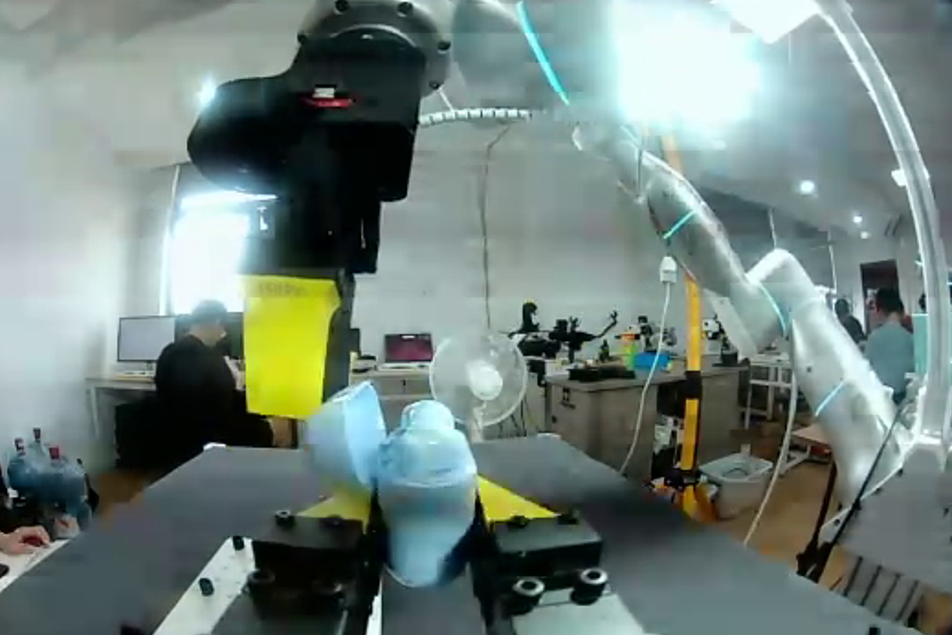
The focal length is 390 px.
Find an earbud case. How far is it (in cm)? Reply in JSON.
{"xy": [402, 478], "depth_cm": 7.8}
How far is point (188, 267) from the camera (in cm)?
274.2
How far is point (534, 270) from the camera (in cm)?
276.5
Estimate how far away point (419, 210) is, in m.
2.760
